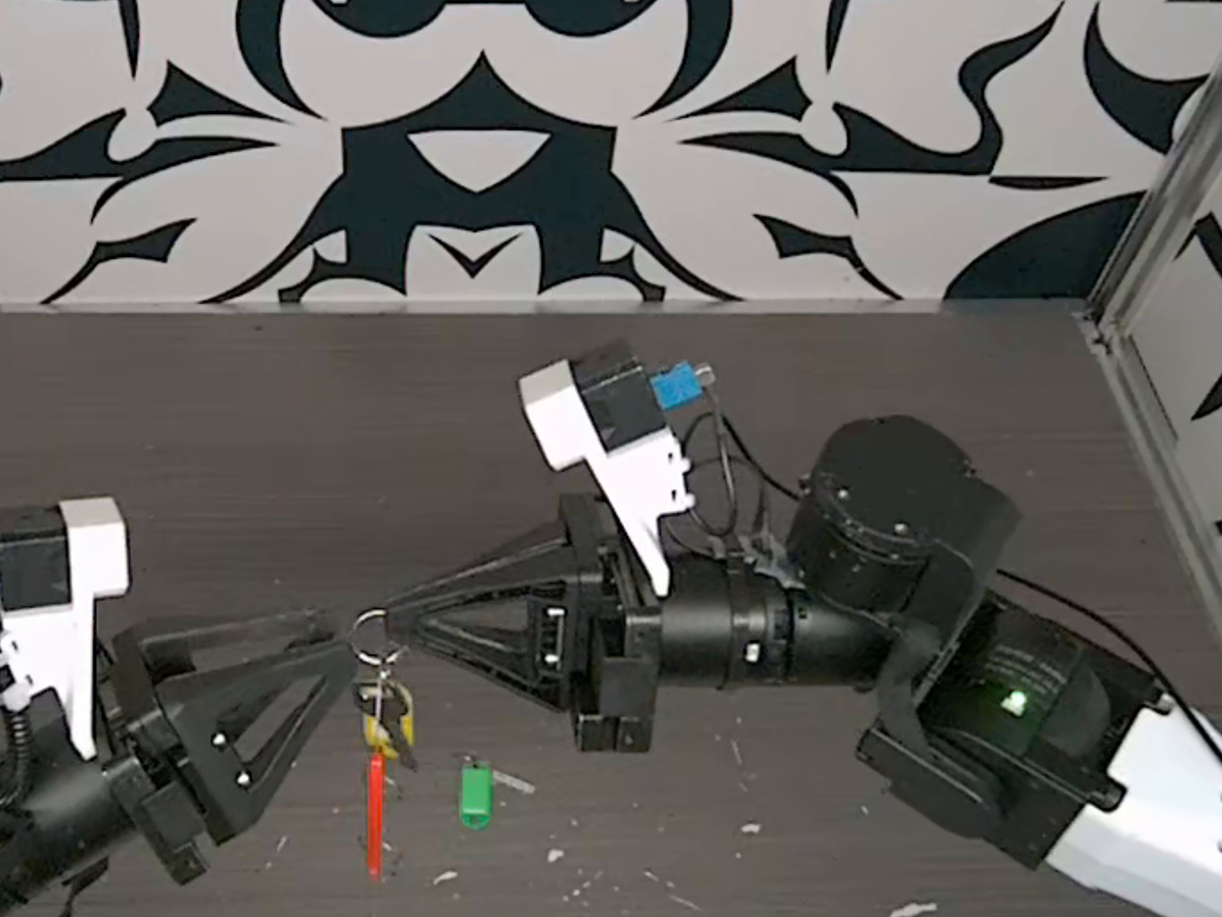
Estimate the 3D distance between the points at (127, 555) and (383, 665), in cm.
11.4
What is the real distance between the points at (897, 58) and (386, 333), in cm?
49.1
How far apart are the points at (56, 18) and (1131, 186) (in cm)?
91.3
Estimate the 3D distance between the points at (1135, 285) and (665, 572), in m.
0.926
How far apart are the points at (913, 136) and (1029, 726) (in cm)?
78.3
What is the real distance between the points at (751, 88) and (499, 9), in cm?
22.1
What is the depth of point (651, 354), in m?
1.267
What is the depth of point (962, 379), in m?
1.232
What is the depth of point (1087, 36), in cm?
107.1
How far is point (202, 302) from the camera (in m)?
1.272
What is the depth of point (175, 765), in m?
0.506
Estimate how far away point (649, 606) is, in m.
0.493
